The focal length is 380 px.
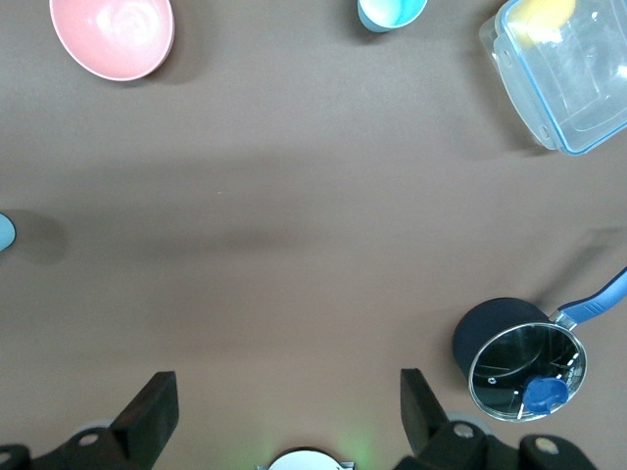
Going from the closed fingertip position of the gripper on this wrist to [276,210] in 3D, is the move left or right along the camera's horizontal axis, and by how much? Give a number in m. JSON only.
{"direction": "left", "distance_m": 0.046}

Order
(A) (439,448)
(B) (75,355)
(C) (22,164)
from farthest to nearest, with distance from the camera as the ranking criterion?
(B) (75,355) > (C) (22,164) > (A) (439,448)

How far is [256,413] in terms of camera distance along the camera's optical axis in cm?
66.7

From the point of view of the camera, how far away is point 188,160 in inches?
20.76

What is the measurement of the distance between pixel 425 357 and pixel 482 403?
0.107 m

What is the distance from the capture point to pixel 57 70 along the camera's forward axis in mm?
489

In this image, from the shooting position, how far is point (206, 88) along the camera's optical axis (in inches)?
19.66

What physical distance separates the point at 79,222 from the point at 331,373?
1.509ft

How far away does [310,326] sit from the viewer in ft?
2.014

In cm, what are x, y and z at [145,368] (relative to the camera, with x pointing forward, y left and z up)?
(63.4, 28.7, -22.3)

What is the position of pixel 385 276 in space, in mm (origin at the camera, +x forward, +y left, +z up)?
(589, -108, -62)

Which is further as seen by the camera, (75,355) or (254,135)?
(75,355)

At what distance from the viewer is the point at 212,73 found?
494 millimetres

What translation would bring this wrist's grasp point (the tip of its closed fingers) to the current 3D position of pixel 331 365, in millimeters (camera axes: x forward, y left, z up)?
(474, -37, -158)

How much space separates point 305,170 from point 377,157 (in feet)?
0.339

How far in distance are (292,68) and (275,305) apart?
0.349 meters

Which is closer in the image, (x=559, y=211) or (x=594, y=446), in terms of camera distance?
(x=559, y=211)

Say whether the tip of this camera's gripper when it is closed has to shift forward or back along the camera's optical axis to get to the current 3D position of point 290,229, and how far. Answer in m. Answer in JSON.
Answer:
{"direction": "forward", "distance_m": 0.398}

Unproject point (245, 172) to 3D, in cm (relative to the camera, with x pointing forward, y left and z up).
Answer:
(53.4, 9.9, 9.0)

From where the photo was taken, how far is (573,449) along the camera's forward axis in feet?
0.309

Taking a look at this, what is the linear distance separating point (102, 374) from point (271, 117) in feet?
1.679

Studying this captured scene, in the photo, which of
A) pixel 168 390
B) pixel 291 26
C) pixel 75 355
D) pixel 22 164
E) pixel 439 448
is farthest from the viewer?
pixel 75 355

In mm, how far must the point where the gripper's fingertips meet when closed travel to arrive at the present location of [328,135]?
410

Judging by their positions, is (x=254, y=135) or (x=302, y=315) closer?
(x=254, y=135)

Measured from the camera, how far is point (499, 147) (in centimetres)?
53.0

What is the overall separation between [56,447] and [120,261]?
15.86 inches

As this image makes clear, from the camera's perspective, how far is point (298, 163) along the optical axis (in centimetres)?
53.2
